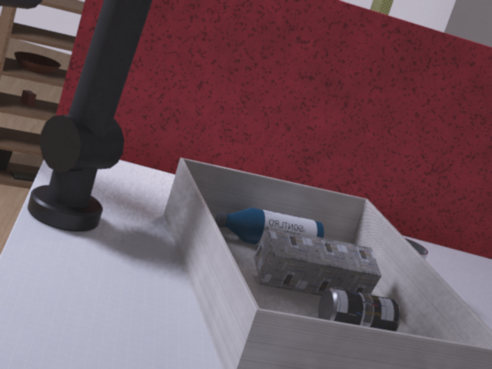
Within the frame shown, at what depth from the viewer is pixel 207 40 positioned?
2.018 meters

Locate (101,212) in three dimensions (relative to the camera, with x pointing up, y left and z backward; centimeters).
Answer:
(-4.9, 25.2, -158.8)

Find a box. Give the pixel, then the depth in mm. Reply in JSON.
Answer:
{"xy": [314, 264], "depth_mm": 1562}

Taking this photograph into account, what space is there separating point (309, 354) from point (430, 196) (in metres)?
1.032

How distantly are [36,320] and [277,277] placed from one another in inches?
18.81

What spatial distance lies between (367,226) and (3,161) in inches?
82.69

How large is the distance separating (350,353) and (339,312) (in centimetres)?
21.1

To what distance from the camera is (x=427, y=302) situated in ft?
5.089

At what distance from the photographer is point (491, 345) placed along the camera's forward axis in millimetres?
1357

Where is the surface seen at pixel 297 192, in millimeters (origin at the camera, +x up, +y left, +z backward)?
(-16, -103, -1807)

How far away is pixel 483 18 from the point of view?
21.273 ft

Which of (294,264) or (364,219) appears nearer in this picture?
(294,264)

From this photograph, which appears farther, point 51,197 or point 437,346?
point 51,197

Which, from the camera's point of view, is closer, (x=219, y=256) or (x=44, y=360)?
(x=44, y=360)

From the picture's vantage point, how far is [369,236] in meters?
1.802

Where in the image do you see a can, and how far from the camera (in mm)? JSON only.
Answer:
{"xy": [359, 309], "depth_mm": 1466}

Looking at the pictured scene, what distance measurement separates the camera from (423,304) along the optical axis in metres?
1.561

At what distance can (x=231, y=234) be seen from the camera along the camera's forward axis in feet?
5.790

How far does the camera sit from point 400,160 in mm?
2142
